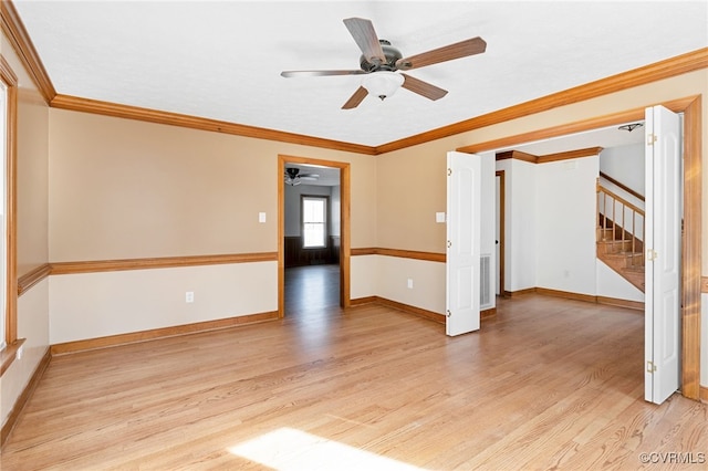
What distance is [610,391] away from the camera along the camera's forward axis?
260 centimetres

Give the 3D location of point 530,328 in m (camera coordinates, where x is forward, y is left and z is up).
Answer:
(4.19, -2.11, -1.12)

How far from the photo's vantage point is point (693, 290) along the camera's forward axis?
248cm

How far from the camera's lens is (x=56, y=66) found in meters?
2.68

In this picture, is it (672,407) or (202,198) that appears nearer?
(672,407)

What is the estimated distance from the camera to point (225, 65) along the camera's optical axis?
262 centimetres

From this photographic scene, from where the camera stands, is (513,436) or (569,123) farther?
(569,123)

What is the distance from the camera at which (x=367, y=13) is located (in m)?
1.98

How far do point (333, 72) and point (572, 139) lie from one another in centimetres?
447

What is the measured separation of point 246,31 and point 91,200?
8.28ft

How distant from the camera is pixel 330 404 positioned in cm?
243

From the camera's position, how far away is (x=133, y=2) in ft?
6.22

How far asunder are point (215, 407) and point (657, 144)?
3.50 metres

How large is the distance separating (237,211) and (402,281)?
8.15ft

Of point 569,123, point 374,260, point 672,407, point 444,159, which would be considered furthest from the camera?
point 374,260

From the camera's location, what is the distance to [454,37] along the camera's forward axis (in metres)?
2.23

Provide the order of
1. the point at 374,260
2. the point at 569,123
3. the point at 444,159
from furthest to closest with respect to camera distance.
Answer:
the point at 374,260
the point at 444,159
the point at 569,123

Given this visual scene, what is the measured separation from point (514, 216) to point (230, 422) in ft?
18.1

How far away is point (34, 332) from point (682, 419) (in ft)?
15.2

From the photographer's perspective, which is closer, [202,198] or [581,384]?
[581,384]

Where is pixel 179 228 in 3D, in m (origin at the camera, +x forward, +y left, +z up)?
(3.96, 1.97, 0.08)

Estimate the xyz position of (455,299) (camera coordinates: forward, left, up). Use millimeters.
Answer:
(3928, -1132, -711)

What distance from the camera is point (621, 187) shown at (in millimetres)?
5738
